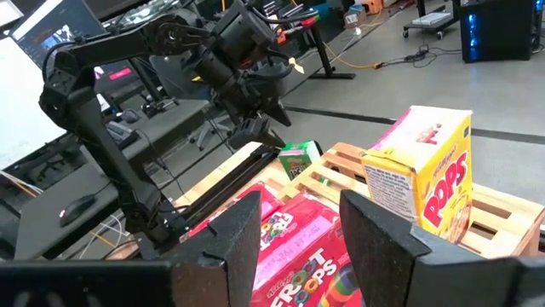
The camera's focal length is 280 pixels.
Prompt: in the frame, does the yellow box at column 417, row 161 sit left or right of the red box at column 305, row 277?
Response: Right.

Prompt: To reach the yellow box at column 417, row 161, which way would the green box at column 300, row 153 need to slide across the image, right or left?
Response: Right.

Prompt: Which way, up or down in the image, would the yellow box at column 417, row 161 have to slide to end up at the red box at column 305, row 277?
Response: Down.

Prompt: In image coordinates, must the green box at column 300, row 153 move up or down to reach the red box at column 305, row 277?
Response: Down.

